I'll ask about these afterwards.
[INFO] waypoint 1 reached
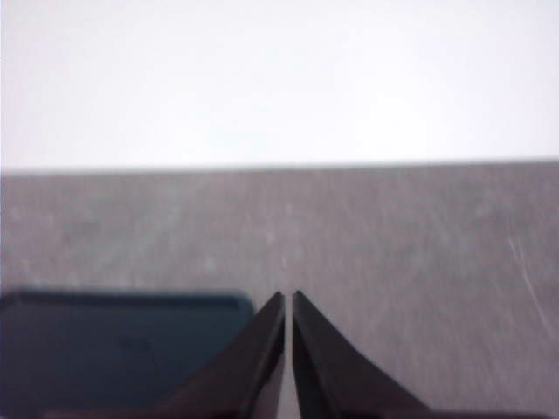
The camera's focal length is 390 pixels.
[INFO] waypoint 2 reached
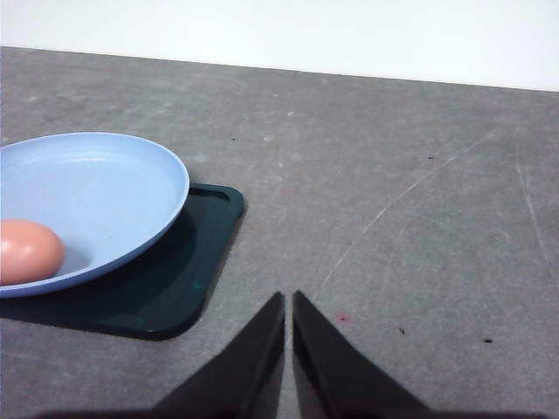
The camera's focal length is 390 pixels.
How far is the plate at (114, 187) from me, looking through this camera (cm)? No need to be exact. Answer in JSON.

{"answer_cm": 35}

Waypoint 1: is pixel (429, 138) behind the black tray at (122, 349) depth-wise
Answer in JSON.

{"answer": true}

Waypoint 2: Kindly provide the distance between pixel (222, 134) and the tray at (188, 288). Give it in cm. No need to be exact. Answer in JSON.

{"answer_cm": 25}

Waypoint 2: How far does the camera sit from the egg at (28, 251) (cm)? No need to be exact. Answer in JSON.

{"answer_cm": 24}

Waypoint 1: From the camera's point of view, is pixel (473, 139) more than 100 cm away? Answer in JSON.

{"answer": false}

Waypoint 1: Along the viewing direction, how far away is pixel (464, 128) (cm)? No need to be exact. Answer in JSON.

{"answer_cm": 67}

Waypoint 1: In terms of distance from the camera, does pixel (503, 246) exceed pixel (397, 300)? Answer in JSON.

{"answer": true}

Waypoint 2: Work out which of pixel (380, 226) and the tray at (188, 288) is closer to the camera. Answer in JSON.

{"answer": "tray at (188, 288)"}

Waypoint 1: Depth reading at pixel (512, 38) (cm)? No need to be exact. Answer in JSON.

{"answer_cm": 60}

